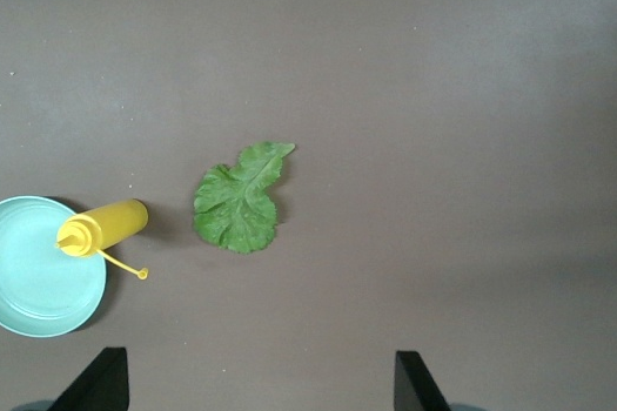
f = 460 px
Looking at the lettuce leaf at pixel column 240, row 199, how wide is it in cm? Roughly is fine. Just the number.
10

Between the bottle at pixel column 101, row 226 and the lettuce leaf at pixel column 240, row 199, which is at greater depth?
lettuce leaf

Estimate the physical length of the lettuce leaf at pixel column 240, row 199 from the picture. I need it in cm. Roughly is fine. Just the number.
14

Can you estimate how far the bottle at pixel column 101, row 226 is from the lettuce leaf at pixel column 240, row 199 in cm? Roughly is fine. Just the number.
18

